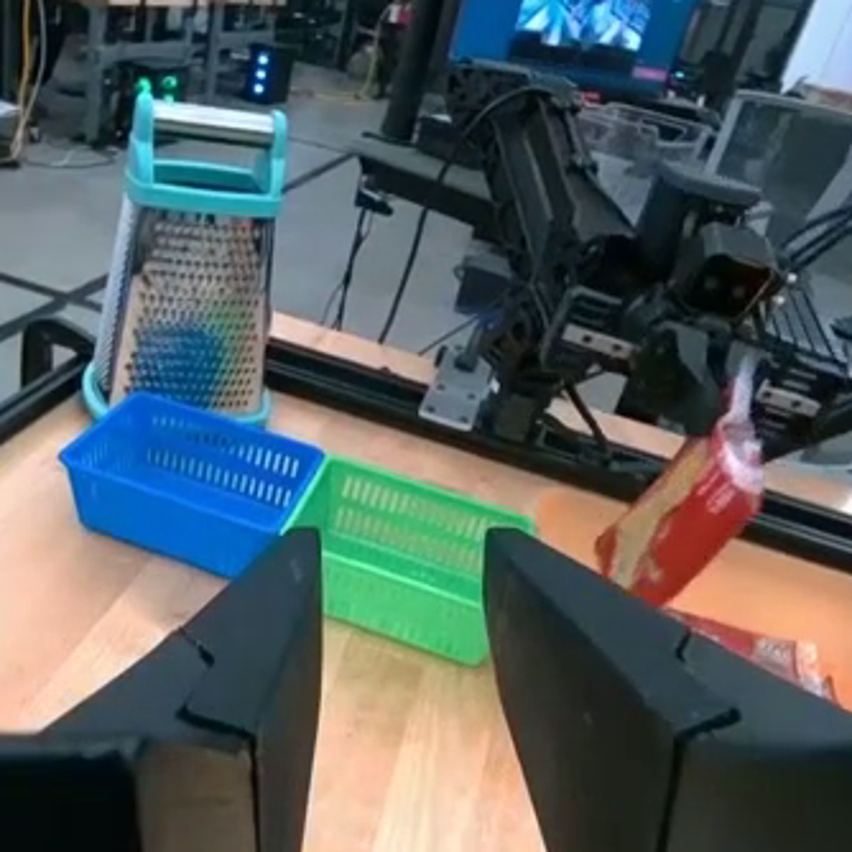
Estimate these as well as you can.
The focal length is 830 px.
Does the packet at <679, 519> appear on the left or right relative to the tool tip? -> right
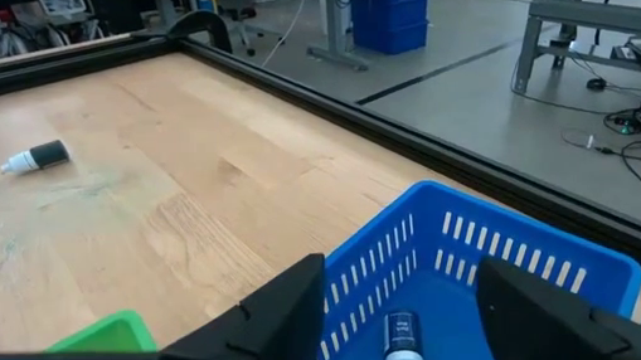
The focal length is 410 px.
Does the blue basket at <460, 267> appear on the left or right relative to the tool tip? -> right
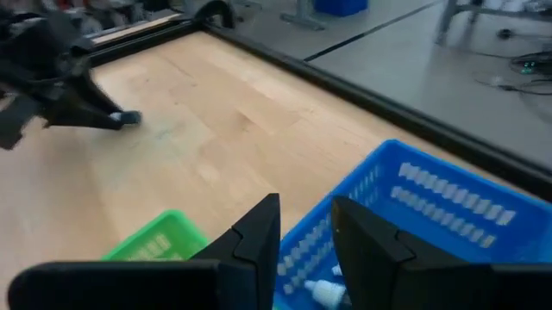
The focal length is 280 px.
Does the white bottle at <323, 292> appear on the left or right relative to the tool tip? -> right
